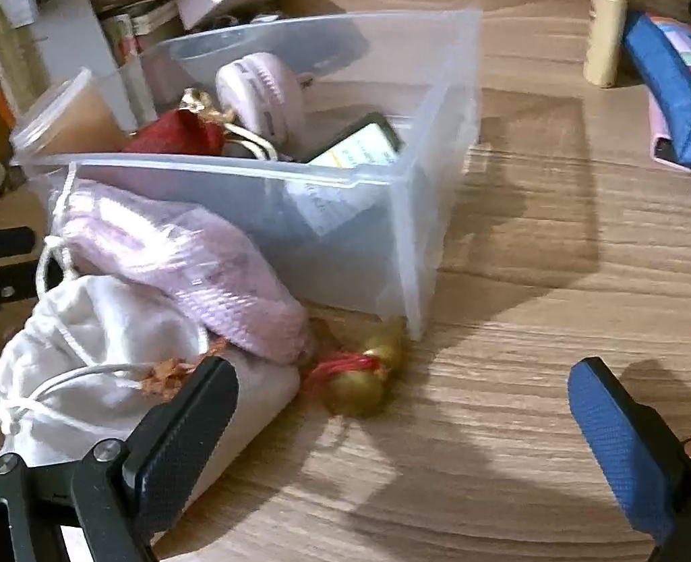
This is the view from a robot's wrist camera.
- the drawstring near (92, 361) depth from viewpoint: 114 millimeters
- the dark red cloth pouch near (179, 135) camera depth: 192 millimeters
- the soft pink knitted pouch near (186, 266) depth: 108 millimeters
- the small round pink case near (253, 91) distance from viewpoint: 206 millimeters
